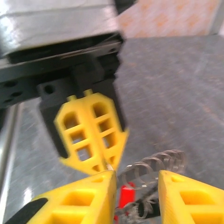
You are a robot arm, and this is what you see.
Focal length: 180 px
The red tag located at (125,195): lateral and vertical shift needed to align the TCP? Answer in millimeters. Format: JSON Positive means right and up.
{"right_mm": -19, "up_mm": -158}
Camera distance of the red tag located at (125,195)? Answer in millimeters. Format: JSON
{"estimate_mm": 268}
